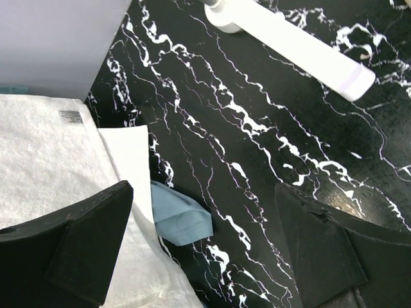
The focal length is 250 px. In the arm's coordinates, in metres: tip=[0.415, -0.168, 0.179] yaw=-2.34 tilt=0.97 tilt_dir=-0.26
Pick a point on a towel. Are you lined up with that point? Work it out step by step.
Towel: pixel (45, 160)
Going straight down, the gripper lands at: (290, 166)
Offset right in the image ≈ -0.293 m
Offset up in the image ≈ -0.001 m
Image right, in the arm's axes = (cos(yaw), sin(yaw)) = (cos(-2.34), sin(-2.34)) = (-0.696, -0.718)
Image up, in the arm's axes = (-sin(yaw), cos(yaw)) = (0.718, -0.696)
Move = offset right × image right + offset up × image up = -0.293 × (-0.696, -0.718) + (-0.001) × (0.718, -0.696) = (0.203, 0.211) m
New position = tip + move = (0.415, -0.168) + (0.203, 0.211) = (0.618, 0.043) m
Distance to move = √(0.203² + 0.211²) = 0.293 m
Lined up (within 0.02 m)? 0.293 ≥ 0.02, so no
